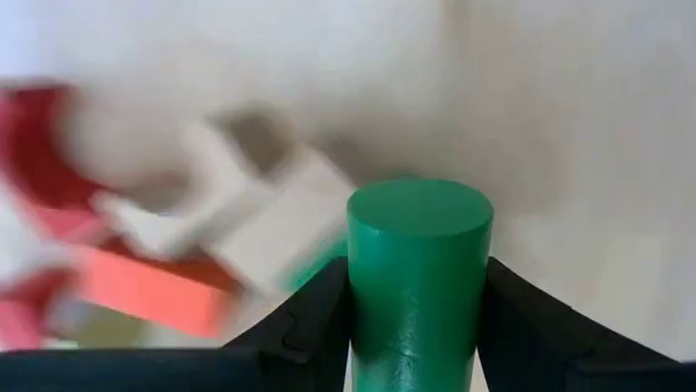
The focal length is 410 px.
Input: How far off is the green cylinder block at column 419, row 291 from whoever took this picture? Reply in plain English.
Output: 7.4 cm, roughly.
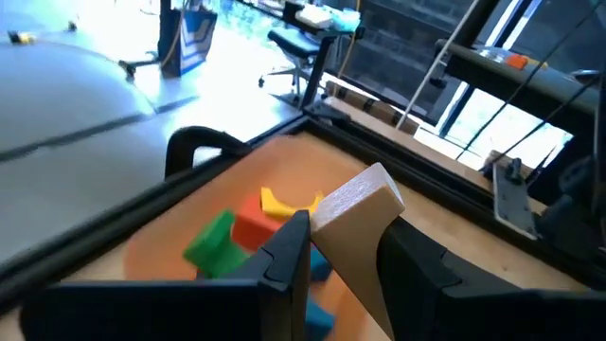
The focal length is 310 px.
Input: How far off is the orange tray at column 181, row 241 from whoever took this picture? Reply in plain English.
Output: 19.2 cm, roughly.
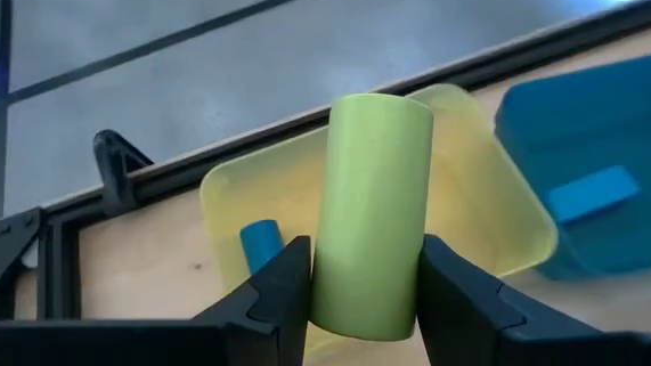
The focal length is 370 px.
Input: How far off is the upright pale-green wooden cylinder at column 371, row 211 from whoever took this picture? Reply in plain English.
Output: 9.3 cm, roughly.
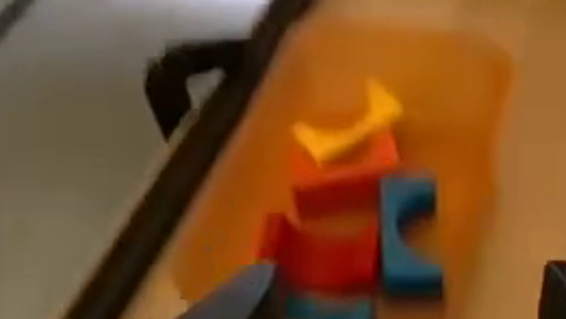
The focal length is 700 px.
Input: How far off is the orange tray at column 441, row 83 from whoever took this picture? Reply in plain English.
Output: 40.6 cm, roughly.
